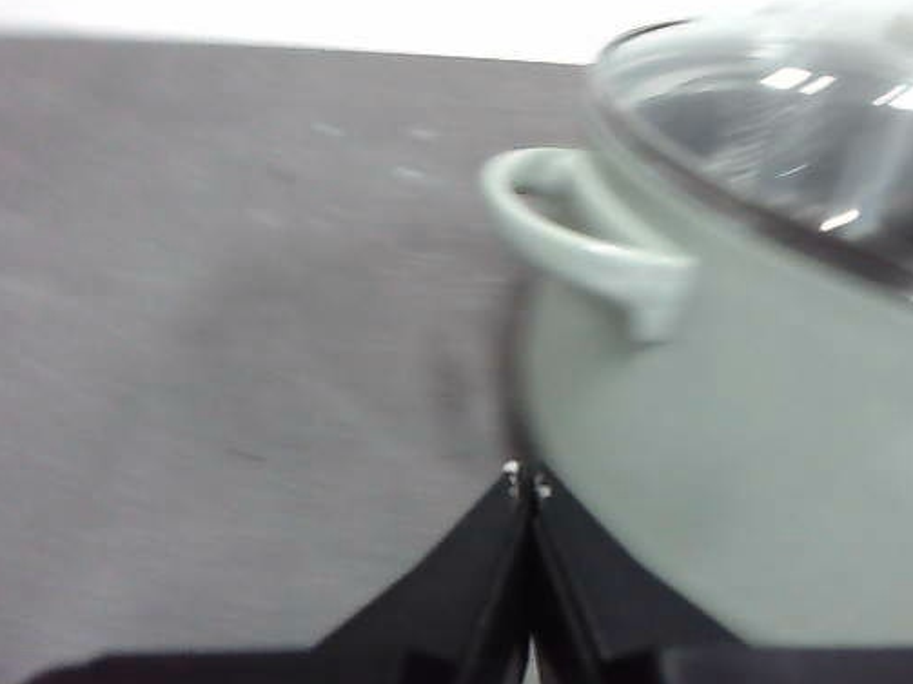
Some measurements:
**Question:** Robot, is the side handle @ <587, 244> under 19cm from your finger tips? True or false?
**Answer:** True.

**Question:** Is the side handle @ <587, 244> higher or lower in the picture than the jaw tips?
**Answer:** Higher.

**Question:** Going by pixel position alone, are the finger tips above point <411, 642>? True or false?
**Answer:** True.

